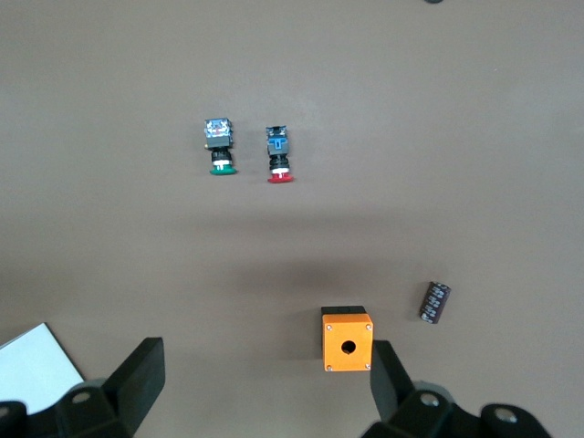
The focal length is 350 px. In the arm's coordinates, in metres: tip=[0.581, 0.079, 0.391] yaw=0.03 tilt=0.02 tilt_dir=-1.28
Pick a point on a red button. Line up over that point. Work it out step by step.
Red button: pixel (278, 155)
Where the gripper would land: (283, 225)
Gap right in the picture: about -0.005 m
Gap up in the picture: about 0.106 m
Picture right, in the arm's axes = (cos(yaw), sin(yaw)) = (cos(0.03), sin(0.03)) = (1.000, 0.030)
Picture up, in the arm's axes = (-sin(yaw), cos(yaw)) = (-0.030, 1.000)
Move = gap right * picture right + gap up * picture up = -0.005 * (1.000, 0.030) + 0.106 * (-0.030, 1.000) = (-0.008, 0.106) m
Goal = tip + move = (0.581, 0.079) + (-0.008, 0.106) = (0.573, 0.185) m
Distance to move = sqrt((-0.008)^2 + 0.106^2) = 0.106 m
Lined up already (within 0.02 m)? 0.106 >= 0.02, so no
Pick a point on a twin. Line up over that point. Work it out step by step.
Twin: pixel (220, 147)
Where the gripper would land: (283, 225)
Gap right in the picture: about -0.089 m
Gap up in the picture: about 0.120 m
Picture right, in the arm's axes = (cos(yaw), sin(yaw)) = (cos(0.03), sin(0.03)) = (1.000, 0.030)
Picture up, in the arm's axes = (-sin(yaw), cos(yaw)) = (-0.030, 1.000)
Move = gap right * picture right + gap up * picture up = -0.089 * (1.000, 0.030) + 0.120 * (-0.030, 1.000) = (-0.093, 0.117) m
Goal = tip + move = (0.581, 0.079) + (-0.093, 0.117) = (0.488, 0.196) m
Distance to move = sqrt((-0.093)^2 + 0.117^2) = 0.149 m
Lined up already (within 0.02 m)? 0.149 >= 0.02, so no
